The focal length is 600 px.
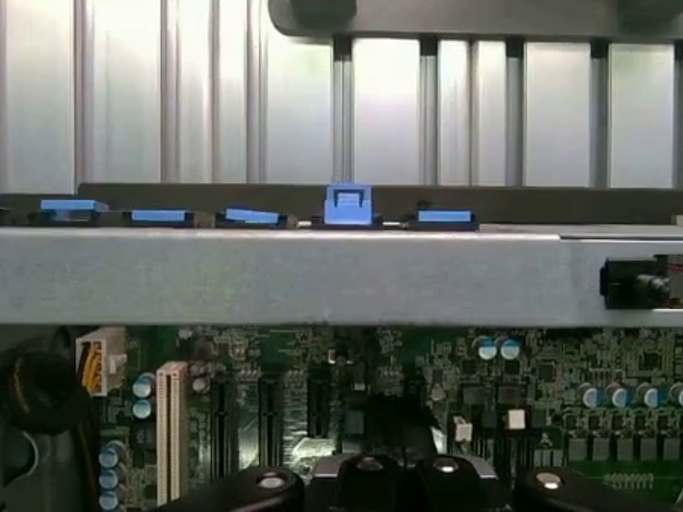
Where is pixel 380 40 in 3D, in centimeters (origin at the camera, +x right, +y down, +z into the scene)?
(1.8, -9.8, 26.6)

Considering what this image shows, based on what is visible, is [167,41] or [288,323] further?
[167,41]

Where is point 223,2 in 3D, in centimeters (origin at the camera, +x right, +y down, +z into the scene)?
(-5.3, -11.5, 26.6)

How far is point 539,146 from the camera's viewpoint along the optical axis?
0.27 m

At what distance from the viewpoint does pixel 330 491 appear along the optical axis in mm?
105

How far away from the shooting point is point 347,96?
271 mm

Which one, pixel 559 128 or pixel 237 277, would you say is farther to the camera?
pixel 559 128

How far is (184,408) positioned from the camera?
10.00 inches

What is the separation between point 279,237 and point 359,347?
159 mm

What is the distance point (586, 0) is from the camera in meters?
0.26

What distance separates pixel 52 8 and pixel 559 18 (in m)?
0.23

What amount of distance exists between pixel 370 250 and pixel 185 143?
7.43 inches

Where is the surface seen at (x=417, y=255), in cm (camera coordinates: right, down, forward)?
(1.3, 0.0, 10.5)

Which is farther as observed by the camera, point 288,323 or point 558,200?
point 558,200

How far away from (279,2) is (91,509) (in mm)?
234

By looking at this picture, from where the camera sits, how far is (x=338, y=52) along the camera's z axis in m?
0.27

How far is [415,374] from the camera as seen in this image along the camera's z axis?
10.13 inches

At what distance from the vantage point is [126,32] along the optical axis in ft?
0.88

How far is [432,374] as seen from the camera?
257 mm

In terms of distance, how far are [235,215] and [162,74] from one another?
0.555 feet

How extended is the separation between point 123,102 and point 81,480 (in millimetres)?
166
